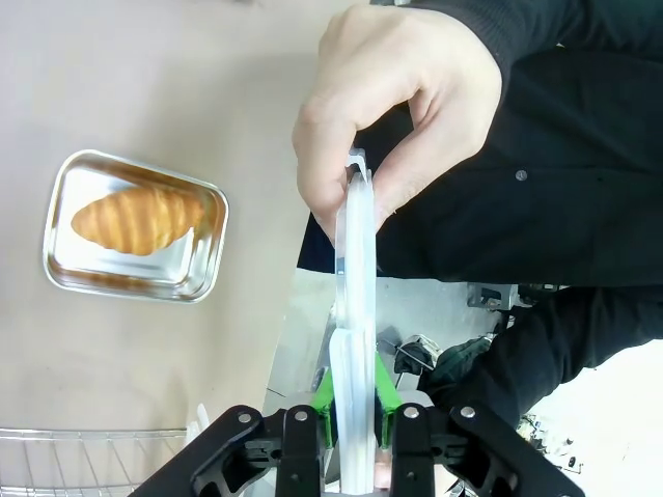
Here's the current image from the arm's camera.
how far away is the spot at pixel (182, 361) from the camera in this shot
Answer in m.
about 0.430 metres
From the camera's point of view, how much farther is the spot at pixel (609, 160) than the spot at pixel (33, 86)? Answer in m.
about 0.064 metres
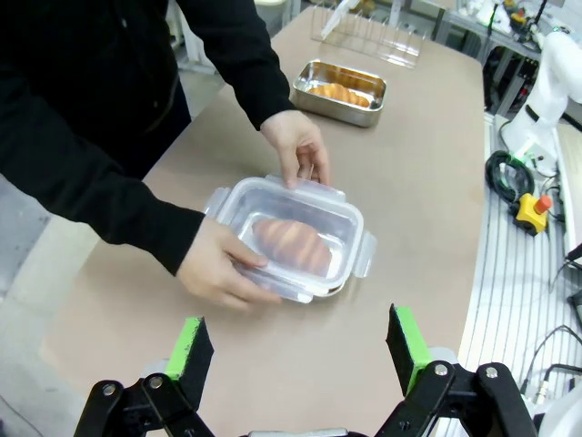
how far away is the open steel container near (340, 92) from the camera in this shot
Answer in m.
about 0.643 metres
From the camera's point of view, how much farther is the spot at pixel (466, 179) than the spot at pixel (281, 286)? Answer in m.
about 0.185 metres
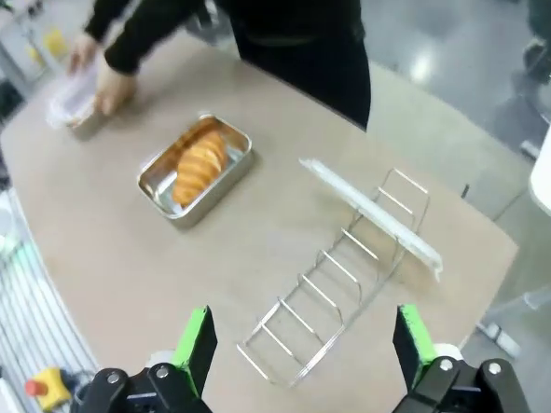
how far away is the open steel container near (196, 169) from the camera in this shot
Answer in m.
about 0.547 metres
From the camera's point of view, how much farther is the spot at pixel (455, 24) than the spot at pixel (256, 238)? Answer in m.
about 1.514 metres
